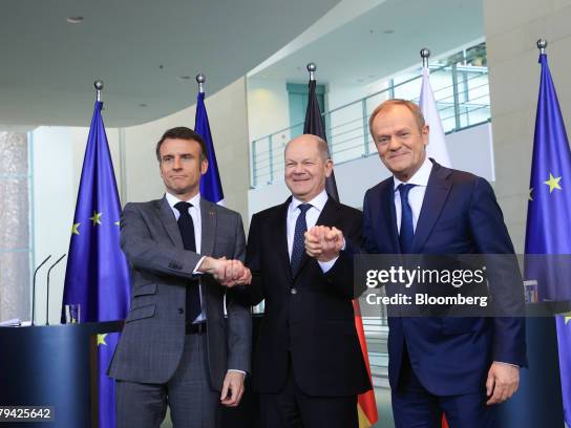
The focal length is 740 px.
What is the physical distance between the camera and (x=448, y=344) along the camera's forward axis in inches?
82.4

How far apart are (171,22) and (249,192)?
8167mm

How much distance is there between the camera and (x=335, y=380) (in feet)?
8.15

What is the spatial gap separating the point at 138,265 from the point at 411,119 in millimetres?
1065

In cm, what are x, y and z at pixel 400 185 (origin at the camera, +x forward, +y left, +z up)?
(225, -35, 9)

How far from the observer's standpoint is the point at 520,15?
7420mm

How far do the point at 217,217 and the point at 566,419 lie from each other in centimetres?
273

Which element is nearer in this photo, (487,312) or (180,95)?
(487,312)

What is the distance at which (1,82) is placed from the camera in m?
7.24

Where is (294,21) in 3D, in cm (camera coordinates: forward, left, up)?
(605, -7, 158)

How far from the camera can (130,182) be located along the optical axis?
17.0m

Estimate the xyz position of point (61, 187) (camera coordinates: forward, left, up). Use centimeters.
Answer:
(1841, 555, 66)

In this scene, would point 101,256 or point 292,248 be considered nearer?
point 292,248

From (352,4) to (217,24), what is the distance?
20.4 feet

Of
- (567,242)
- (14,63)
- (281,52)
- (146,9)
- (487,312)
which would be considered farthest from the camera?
(281,52)

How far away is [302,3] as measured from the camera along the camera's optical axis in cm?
564

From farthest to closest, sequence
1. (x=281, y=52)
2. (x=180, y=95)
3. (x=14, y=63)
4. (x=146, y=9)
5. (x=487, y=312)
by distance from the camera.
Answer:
(x=281, y=52) → (x=180, y=95) → (x=14, y=63) → (x=146, y=9) → (x=487, y=312)

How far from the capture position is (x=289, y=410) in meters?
2.49

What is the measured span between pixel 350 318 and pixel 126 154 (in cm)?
1522

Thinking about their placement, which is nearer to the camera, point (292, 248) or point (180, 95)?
point (292, 248)

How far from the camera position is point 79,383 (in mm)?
3677

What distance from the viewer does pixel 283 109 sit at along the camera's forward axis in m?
15.7

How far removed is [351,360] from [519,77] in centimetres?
564
